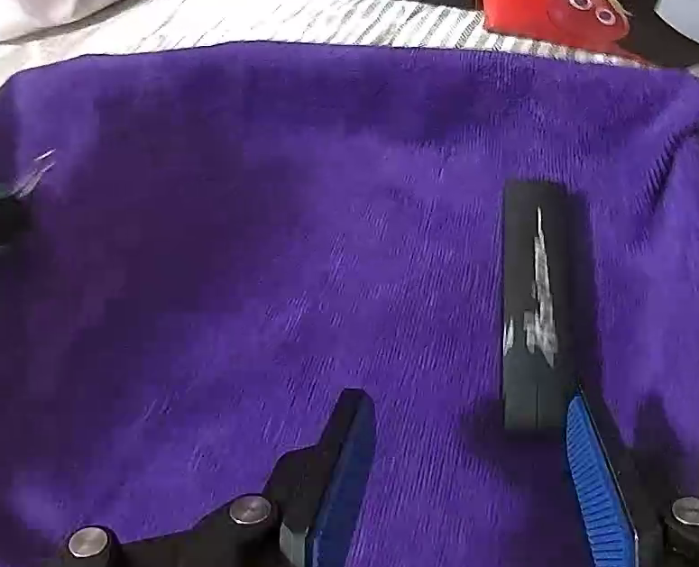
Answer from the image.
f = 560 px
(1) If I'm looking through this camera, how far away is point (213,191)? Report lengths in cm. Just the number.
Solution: 21.2
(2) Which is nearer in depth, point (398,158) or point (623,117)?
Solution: point (623,117)
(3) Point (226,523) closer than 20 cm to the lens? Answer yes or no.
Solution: Yes.
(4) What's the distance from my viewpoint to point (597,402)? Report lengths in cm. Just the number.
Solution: 10.5
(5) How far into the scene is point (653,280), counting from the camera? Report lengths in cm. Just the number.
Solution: 13.6
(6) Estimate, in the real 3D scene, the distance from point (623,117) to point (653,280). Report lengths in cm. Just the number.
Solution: 5.3
